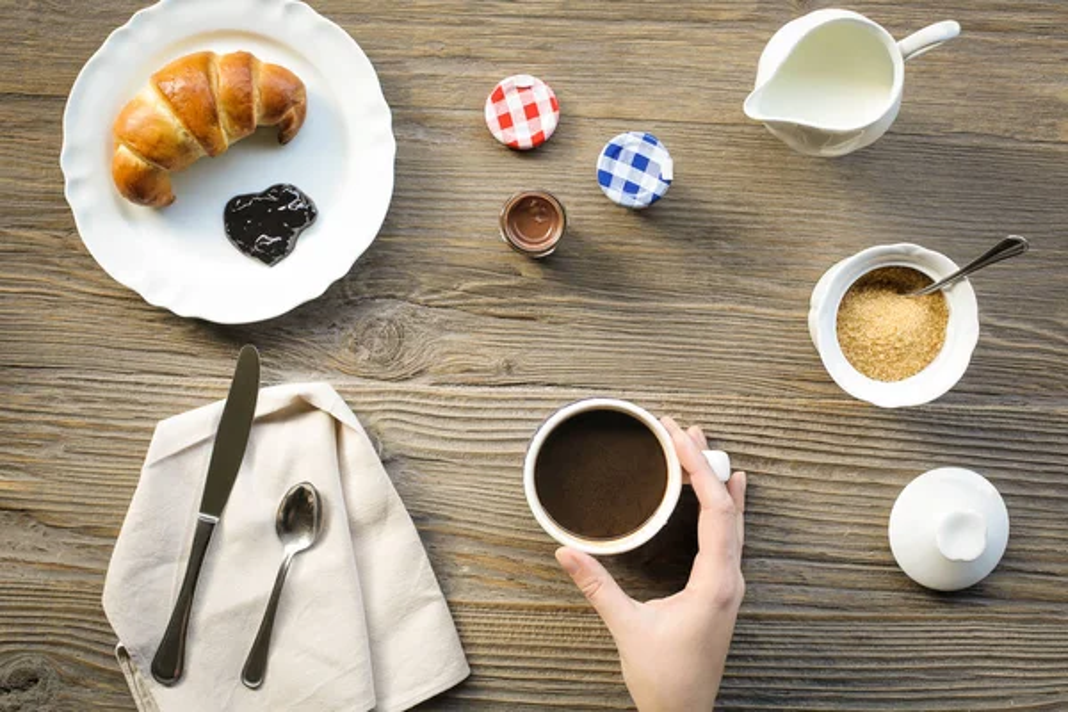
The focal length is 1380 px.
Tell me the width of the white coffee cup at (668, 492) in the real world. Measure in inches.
3.6 in or so.

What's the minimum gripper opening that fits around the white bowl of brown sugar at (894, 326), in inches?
It measures about 3.9 in.

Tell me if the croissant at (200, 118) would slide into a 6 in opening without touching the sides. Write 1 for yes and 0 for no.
1

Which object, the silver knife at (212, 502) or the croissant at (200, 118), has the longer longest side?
That's the silver knife.

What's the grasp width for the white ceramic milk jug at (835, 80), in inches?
That'd be about 3.4 in.

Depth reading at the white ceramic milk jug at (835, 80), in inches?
33.2 in.

